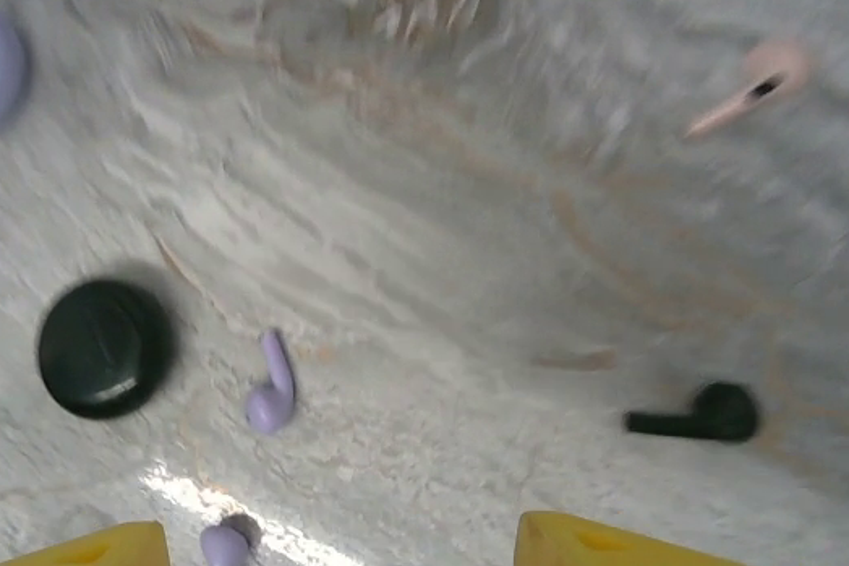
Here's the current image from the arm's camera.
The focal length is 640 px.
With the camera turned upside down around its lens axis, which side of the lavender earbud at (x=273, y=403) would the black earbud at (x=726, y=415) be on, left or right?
Left
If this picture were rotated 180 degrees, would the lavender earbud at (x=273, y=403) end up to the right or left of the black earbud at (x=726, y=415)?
Right
